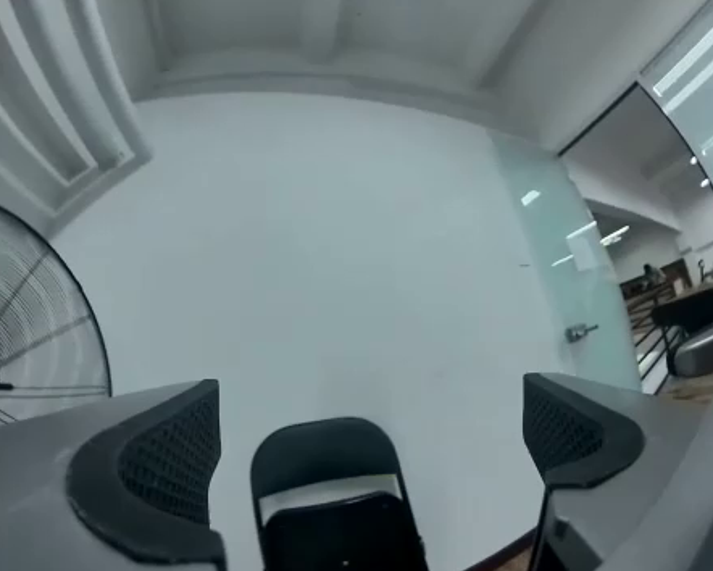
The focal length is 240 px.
Estimate the camera's range to the spot at (518, 271).
[A] 108.8cm [B] 295.9cm [C] 66.0cm [D] 179.4cm

A

closer to camera: the spot at (262, 199) or the spot at (321, 384)?
[A] the spot at (321, 384) [B] the spot at (262, 199)

A

Please tell me the depth of the spot at (581, 247) as seen from the camera.
[A] 121.9cm [B] 188.6cm

A

In this picture, how far from the camera is the spot at (310, 326)?
[A] 41.5cm [B] 329.7cm [C] 165.3cm [D] 82.9cm

D

Give me the depth of the spot at (302, 92).
[A] 67.8cm [B] 139.0cm

B

